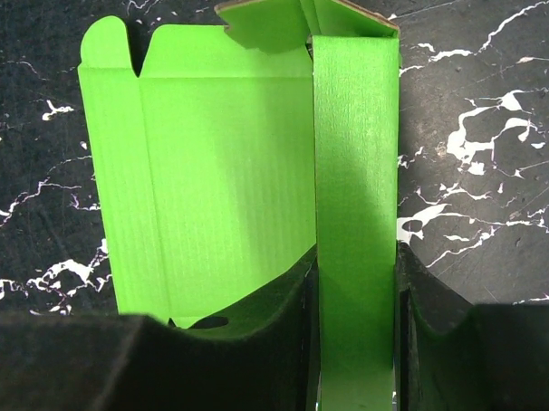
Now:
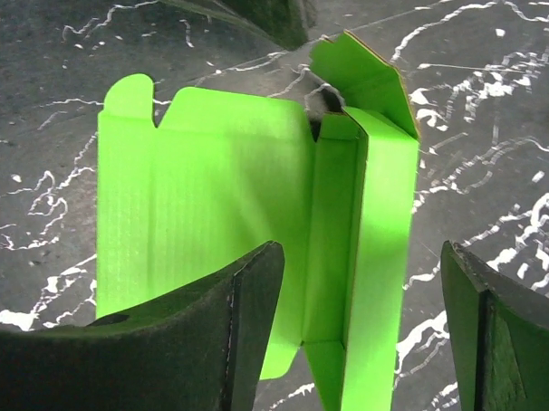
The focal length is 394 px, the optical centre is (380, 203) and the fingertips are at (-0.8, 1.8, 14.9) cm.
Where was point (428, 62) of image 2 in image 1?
[534, 54]
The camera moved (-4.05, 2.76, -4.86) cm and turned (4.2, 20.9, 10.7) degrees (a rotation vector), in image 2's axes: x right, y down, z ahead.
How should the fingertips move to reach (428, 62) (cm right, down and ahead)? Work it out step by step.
Match in image 1: (534, 54)
Lens distortion: small
With the camera's turn undone = (534, 54) rotated by (-4.2, -20.9, -10.7) degrees = (357, 83)
Shift in x = 357 − 428 = -71 px
Pixels from centre = 357 − 380 = -23 px
Depth = (focal length × move right − pixels from centre × move ahead) ÷ shift = (394 × (-4.05) − (-23) × (-4.86)) ÷ (-71) = (-1595.7 − 111.78) ÷ (-71) = -1707.48 ÷ (-71) = 24.0 cm
Right of the camera = (x − centre x) × depth ÷ focal length = (428 − 380) × 24.0 ÷ 394 = 2.9 cm
Down from the camera = (y − centre y) × depth ÷ focal length = (62 − 203) × 24.0 ÷ 394 = -8.6 cm
From the fingertips = (right, down, depth) − fingertips = (2.9, -8.6, 24.0) − (-0.8, 1.8, 14.9) = (3.7, -10.4, 9.1) cm
Between the fingers? no
